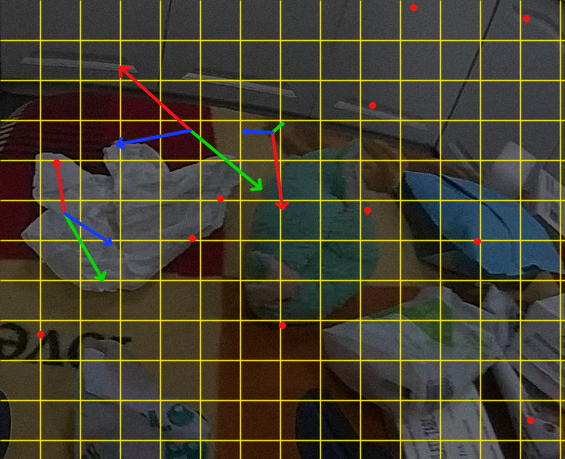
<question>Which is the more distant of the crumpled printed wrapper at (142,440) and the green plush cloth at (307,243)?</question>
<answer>the green plush cloth</answer>
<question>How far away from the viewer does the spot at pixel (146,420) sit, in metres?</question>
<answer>approx. 0.122 meters</answer>
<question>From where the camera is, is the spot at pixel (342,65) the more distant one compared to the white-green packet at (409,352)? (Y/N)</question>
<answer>Y</answer>
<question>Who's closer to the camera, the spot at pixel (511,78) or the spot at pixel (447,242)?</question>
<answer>the spot at pixel (447,242)</answer>
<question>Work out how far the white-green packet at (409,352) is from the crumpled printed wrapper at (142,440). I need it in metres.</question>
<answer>approx. 0.104 meters</answer>
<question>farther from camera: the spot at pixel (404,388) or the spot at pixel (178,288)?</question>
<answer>the spot at pixel (178,288)</answer>
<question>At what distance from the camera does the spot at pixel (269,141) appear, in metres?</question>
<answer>approx. 0.338 meters</answer>
